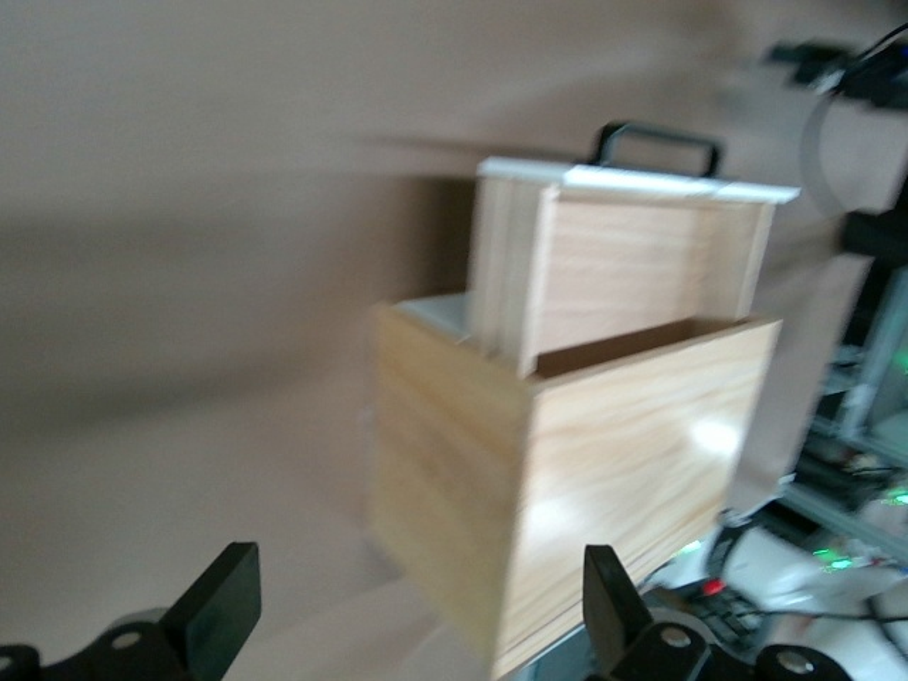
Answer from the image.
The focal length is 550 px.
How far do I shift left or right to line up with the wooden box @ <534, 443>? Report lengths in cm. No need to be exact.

Right 5 cm

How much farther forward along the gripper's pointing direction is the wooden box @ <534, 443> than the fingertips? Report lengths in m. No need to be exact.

0.16 m

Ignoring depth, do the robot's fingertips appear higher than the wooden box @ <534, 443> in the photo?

No

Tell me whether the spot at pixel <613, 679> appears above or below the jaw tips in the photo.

Below

